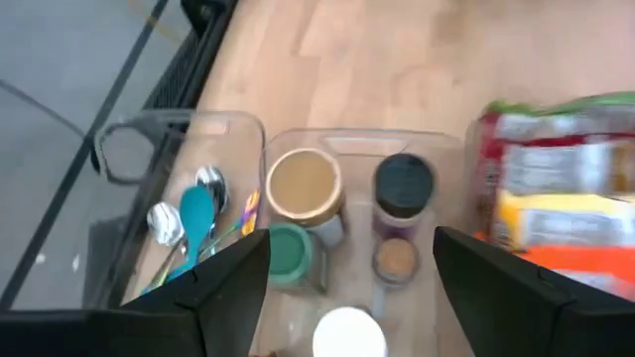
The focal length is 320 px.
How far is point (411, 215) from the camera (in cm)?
23.2
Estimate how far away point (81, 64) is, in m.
1.782
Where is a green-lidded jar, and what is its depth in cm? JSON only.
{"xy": [299, 266], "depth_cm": 21.8}
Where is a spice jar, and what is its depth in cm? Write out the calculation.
Position in the image: (402, 178)
Opposite edges: (374, 196), (430, 196)
Size in pixels = 430 - 374 = 56 px
Real size ≈ 3.8 cm
Distance = focal length · real size / size in pixels = 320 · 3.8 / 56 = 21.7 cm
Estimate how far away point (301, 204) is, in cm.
23.2
